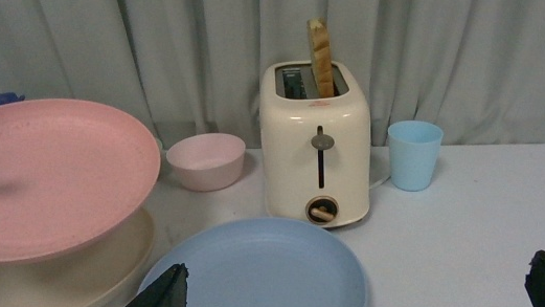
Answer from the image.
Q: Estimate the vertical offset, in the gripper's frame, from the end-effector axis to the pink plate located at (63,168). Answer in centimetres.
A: 14.4 down
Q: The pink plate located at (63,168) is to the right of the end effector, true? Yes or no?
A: No
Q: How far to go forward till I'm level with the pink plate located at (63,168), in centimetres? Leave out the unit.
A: 30.1
